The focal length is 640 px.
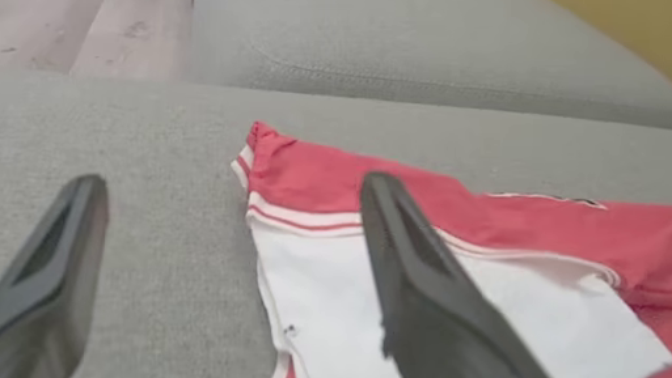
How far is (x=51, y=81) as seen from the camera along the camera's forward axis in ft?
1.352

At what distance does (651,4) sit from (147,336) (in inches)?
36.24

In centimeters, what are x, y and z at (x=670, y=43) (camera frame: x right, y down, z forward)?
(43.4, -19.3, 90.4)

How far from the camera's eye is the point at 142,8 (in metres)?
1.652

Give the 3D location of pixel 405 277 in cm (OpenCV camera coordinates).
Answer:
(0.9, 1.2, 9.4)

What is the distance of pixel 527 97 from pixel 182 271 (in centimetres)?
50.3

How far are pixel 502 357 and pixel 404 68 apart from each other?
1.970 feet

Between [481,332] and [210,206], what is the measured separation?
0.244 m

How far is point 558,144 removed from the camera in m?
0.491

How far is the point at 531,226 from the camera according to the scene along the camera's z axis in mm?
330

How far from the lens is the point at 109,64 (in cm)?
130.9

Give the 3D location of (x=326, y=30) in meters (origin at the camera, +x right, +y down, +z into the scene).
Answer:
(-0.010, -0.170, 0.686)

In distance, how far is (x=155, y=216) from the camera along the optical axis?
29.7cm

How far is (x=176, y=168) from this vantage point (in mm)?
338

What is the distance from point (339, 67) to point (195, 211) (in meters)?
0.373

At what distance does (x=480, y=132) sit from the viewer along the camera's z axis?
485mm

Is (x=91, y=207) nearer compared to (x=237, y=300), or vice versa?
(x=91, y=207)

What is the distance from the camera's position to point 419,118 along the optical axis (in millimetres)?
488

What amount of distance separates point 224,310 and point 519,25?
67.7 centimetres
